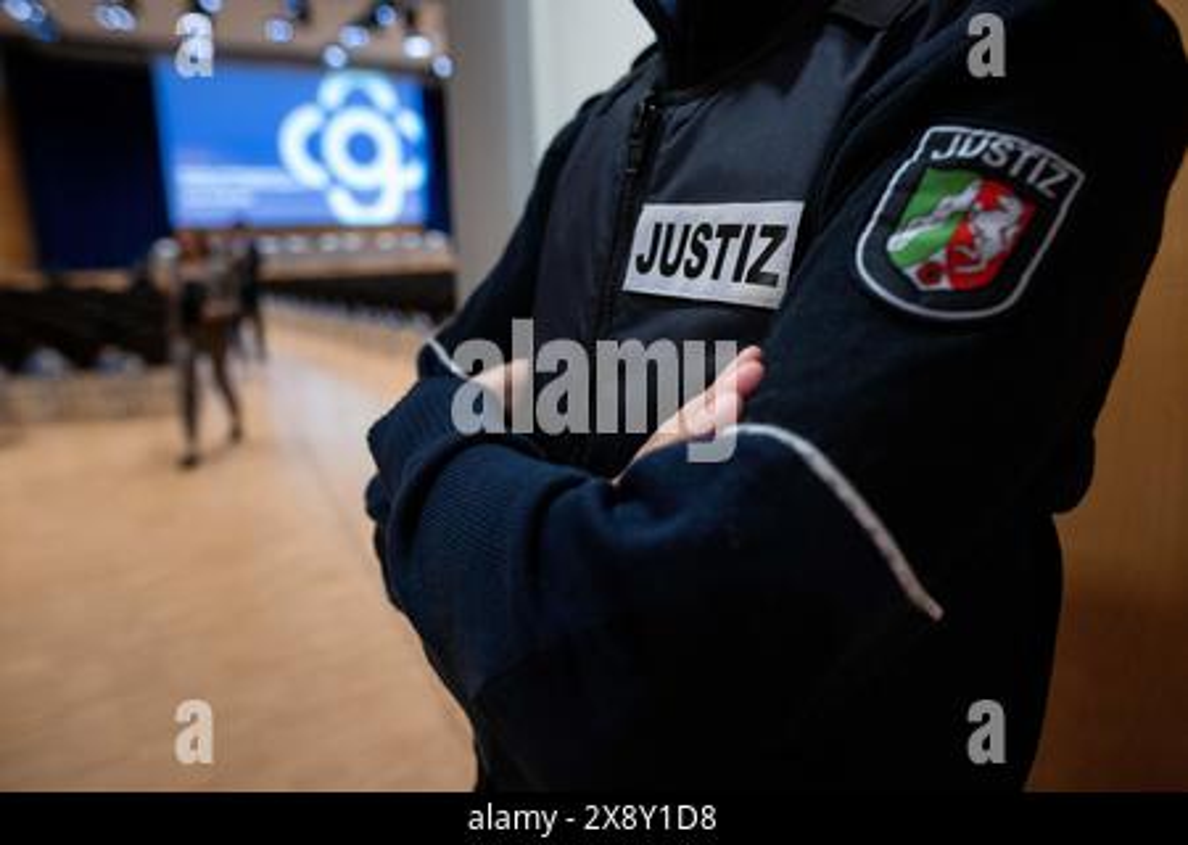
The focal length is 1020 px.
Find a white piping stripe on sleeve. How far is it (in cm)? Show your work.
Pixel: (854, 510)
Edges: (753, 423), (943, 613)
Apparent size = √((943 − 753)² + (613 − 423)²) = 269 px
True size ≈ 11.0 cm
Distance from the camera = focal length × true size ÷ apparent size = 1020 × 11.0 ÷ 269 = 41.7 cm
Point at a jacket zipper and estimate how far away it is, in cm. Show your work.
Pixel: (624, 225)
Edges: (576, 455), (650, 93)
Apparent size = √((650 − 576)² + (455 − 93)²) = 369 px
True size ≈ 21.7 cm
Distance from the camera = focal length × true size ÷ apparent size = 1020 × 21.7 ÷ 369 = 60.0 cm
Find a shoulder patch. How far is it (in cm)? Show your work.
Pixel: (967, 223)
Edges: (872, 291), (1057, 154)
Apparent size = √((1057 − 872)² + (291 − 154)²) = 230 px
True size ≈ 9.7 cm
Distance from the camera = focal length × true size ÷ apparent size = 1020 × 9.7 ÷ 230 = 43.0 cm
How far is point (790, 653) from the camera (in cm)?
42.1
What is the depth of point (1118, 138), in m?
0.434
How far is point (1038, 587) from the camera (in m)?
0.515
